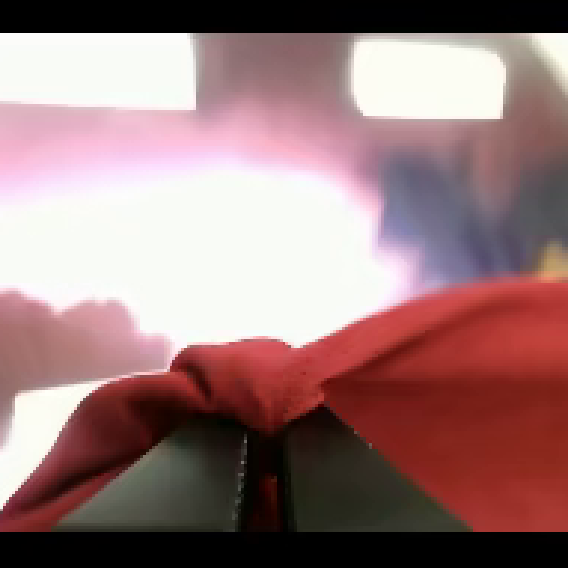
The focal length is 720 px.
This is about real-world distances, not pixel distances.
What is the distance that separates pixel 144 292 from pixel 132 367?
7.4 centimetres

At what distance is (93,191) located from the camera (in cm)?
67.6

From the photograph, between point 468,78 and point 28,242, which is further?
point 468,78

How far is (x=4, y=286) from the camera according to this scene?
1.980 feet

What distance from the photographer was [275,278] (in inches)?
28.57

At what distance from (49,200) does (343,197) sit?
320 mm

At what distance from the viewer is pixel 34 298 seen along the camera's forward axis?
611mm

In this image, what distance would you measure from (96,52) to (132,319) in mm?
267

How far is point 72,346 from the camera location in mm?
608

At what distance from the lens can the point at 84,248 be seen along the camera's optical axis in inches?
25.73

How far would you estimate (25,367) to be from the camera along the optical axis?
0.58 metres

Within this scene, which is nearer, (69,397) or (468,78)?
(69,397)

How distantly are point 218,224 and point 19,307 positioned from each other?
21.7cm

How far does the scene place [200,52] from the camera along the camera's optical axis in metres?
0.74

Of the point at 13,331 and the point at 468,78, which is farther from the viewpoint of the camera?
the point at 468,78

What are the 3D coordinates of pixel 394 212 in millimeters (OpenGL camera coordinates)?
(124, 81, -814)

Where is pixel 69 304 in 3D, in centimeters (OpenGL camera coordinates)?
(-18.9, -1.8, -62.4)

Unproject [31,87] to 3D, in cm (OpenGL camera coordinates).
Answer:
(-23.3, 18.2, -65.4)

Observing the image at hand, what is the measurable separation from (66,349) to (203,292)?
14.3cm

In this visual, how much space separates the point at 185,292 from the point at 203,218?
0.287 ft

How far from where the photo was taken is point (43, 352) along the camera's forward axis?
596 mm
